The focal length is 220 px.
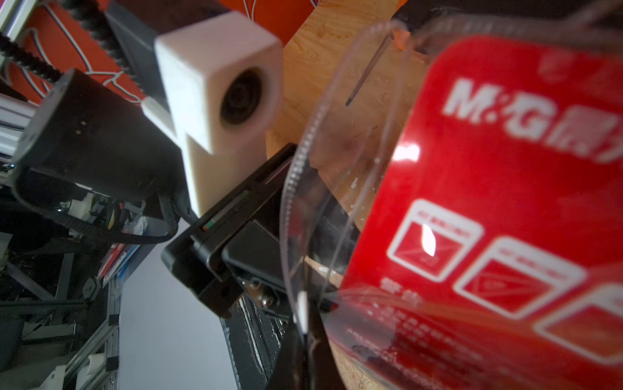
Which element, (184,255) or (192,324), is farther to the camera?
(192,324)

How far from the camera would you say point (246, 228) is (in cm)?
11.2

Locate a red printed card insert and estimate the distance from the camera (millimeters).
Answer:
(505,201), 48 millimeters

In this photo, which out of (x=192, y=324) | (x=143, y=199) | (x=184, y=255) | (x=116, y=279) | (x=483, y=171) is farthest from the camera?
(x=116, y=279)

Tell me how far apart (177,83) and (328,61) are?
531 millimetres

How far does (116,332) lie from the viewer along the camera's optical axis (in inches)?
24.54

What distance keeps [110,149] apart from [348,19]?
1.935ft

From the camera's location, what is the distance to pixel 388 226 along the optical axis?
2.52 inches

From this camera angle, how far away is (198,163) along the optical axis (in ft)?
0.321

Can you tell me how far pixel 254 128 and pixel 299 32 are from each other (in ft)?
2.261

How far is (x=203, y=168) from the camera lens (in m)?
0.102

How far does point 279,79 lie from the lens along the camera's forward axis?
0.281 feet

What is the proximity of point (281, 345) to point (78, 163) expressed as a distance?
0.505 ft

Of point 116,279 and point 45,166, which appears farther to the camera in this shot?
point 116,279

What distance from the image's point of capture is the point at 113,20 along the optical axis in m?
0.070

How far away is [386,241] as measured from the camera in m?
0.066

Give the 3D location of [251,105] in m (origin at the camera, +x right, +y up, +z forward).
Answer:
(-0.020, 0.030, 0.083)

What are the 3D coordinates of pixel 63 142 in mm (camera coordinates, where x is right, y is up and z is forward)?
(-135, 25, 122)
